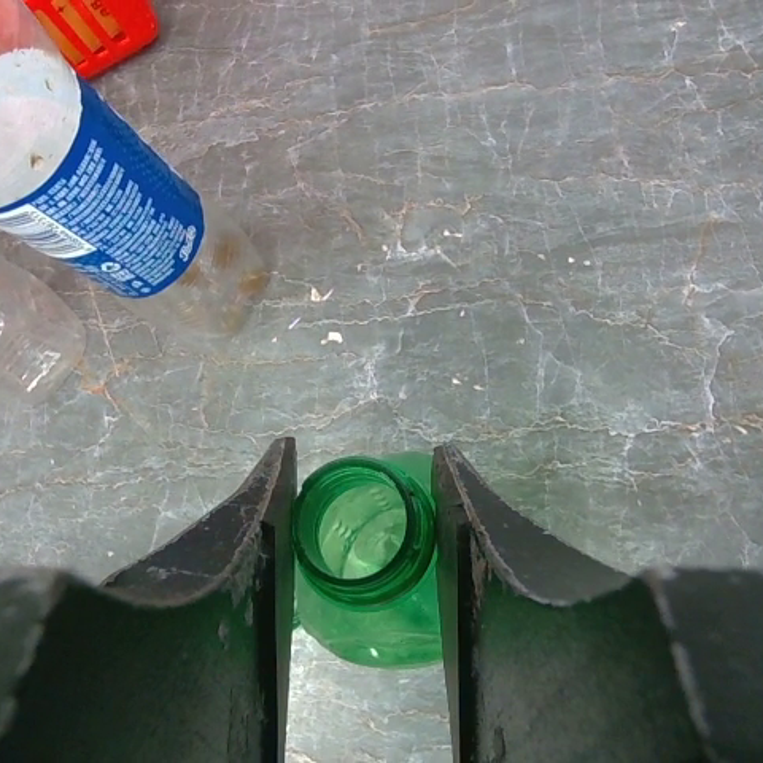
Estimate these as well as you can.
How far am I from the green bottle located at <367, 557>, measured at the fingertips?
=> 0.027 metres
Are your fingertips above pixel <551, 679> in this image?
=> yes
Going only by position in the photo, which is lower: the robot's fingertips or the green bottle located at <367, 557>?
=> the green bottle located at <367, 557>
